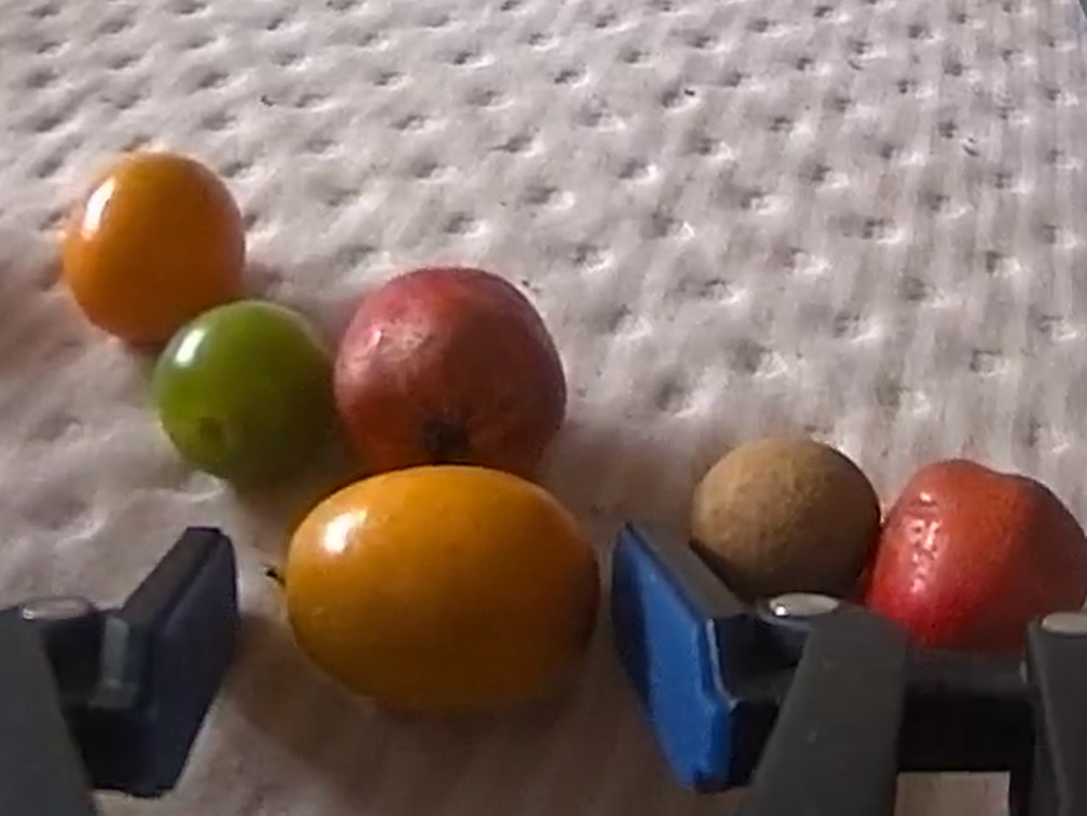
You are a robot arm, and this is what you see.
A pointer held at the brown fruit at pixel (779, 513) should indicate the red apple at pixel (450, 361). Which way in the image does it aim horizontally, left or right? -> Left.
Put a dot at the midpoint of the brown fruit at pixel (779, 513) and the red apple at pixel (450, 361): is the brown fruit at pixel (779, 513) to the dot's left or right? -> Right.
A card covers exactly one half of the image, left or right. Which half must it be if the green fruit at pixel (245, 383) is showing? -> Right.
